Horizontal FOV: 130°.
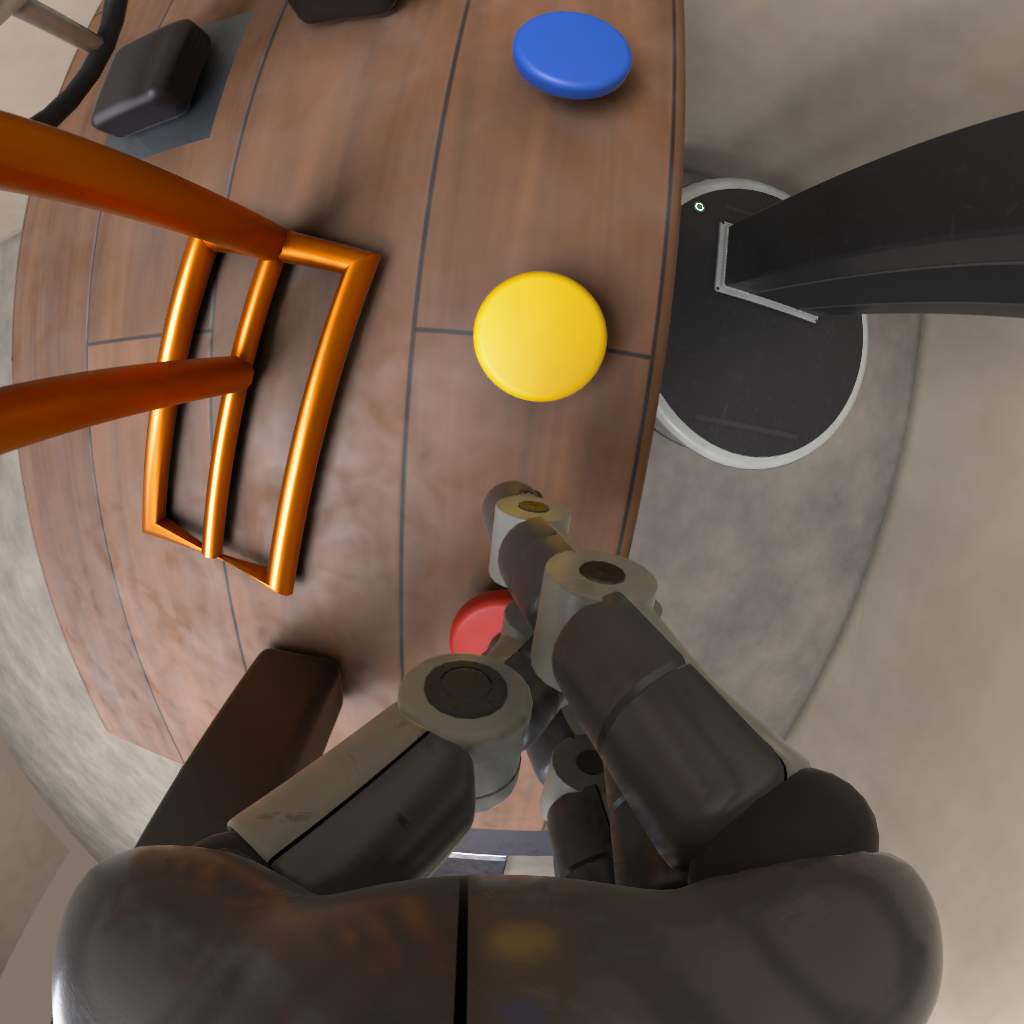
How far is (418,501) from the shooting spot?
0.23 meters

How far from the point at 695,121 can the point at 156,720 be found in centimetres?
122.1

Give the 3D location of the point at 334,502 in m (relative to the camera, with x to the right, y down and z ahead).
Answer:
(-0.097, -0.005, 0.234)

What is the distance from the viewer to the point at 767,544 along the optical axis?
1.15 meters

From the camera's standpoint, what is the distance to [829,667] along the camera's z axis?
130.5 centimetres

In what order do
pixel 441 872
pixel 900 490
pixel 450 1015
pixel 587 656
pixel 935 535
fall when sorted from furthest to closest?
pixel 441 872 → pixel 900 490 → pixel 935 535 → pixel 587 656 → pixel 450 1015

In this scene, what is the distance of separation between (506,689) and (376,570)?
176 millimetres

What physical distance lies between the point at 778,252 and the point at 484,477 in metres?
0.60

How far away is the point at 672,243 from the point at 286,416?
0.22 meters

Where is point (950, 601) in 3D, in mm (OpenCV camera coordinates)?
(1224, 250, 817)

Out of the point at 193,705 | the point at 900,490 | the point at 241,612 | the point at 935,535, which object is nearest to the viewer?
the point at 241,612

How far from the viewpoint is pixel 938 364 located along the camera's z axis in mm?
876

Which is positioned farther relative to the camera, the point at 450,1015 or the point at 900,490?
the point at 900,490

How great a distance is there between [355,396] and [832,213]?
581 millimetres

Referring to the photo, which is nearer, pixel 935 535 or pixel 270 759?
pixel 270 759

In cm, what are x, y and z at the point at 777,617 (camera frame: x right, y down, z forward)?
(84.5, 33.6, 124.0)

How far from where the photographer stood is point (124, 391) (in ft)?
0.36

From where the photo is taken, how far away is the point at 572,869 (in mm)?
83

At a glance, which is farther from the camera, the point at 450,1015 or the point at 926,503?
the point at 926,503

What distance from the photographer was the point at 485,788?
0.277 feet

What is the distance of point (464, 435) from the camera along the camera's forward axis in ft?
0.73

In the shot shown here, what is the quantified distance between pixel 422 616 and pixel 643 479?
149mm

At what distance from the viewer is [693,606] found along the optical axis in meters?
1.21
